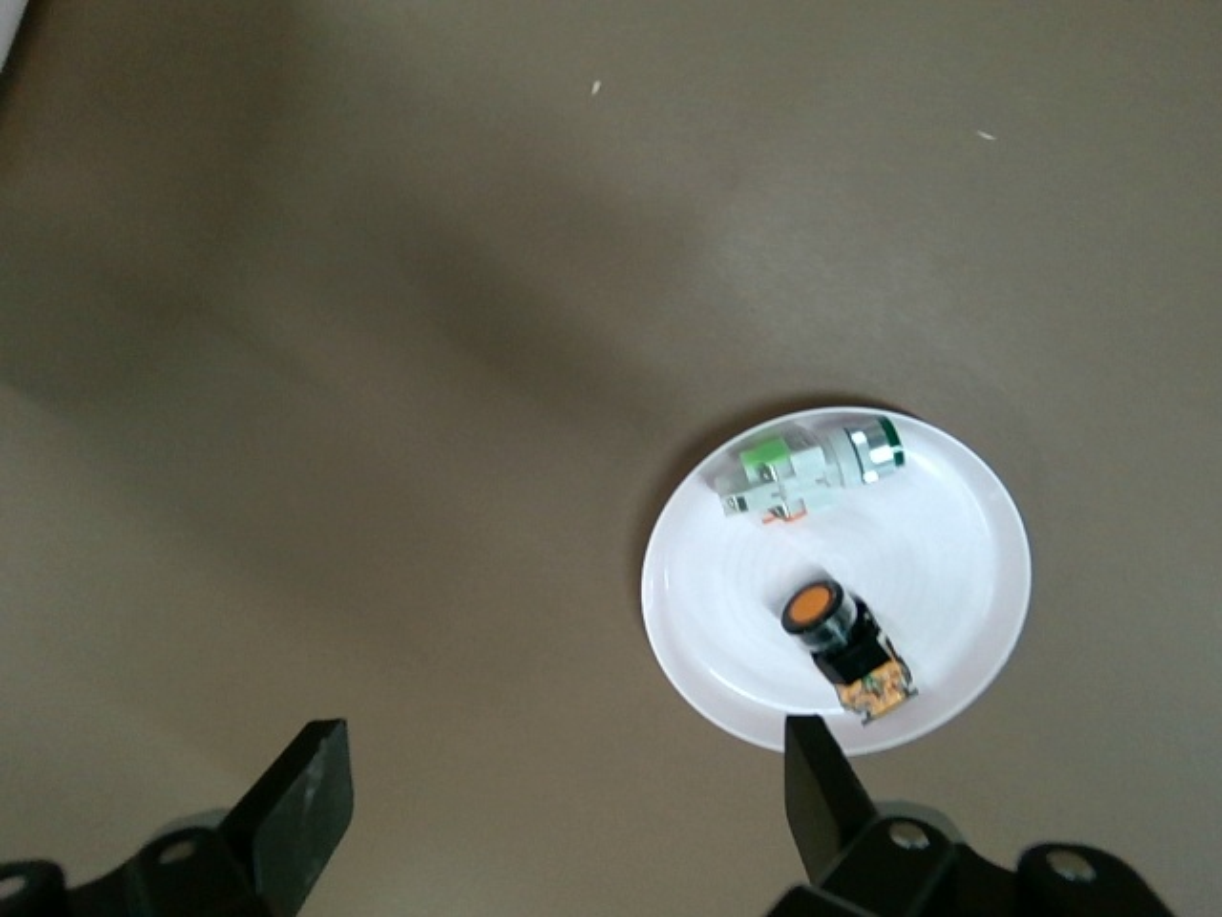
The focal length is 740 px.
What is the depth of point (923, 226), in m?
0.322
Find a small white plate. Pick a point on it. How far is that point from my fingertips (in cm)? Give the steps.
Where the fingertips would meet: pixel (566, 730), depth ≈ 16.4 cm
Small white plate: pixel (927, 543), depth ≈ 36.0 cm
Forward = object depth - fingertip depth = 36.0 - 16.4 = 19.6 cm
Right of the fingertips ≈ 16.3 cm
Down from the fingertips ≈ -2.0 cm
Distance = sqrt(forward^2 + right^2 + down^2) = sqrt(19.6^2 + 16.3^2 + (-2.0)^2) = 25.6 cm
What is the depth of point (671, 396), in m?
0.351
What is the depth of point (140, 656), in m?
0.411
